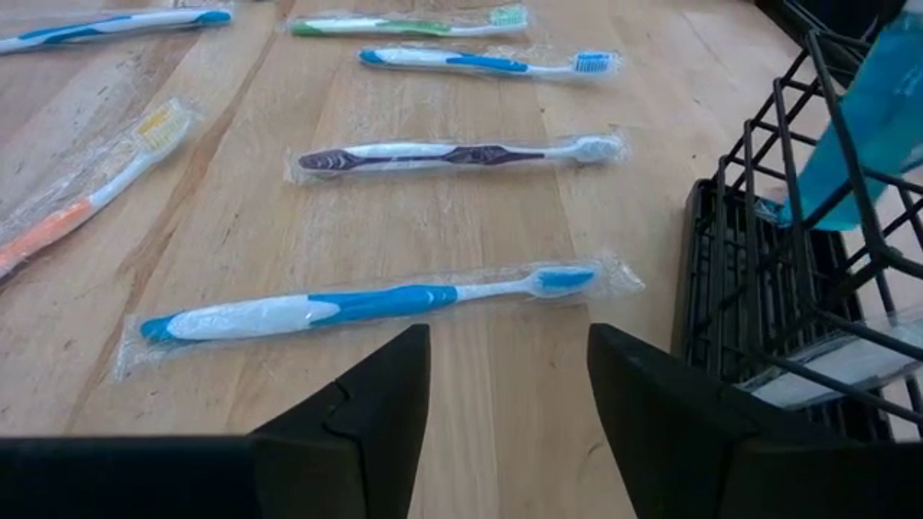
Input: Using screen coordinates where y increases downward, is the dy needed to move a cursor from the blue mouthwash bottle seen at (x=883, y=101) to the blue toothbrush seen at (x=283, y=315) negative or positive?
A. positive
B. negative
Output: A
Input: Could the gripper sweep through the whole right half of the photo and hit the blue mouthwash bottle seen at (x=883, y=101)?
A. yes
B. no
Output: A
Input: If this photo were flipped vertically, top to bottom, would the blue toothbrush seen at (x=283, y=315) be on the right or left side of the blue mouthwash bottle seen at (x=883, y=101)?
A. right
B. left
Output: B
